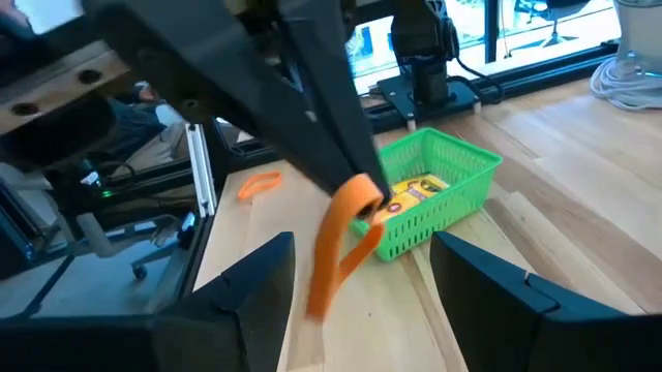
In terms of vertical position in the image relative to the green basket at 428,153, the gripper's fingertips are further down.
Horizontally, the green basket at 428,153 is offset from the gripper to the right.
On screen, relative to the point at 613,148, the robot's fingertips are lower.
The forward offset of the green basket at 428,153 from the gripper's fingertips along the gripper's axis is 29 centimeters.
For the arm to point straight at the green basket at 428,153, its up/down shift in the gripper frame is 5 centimeters down.
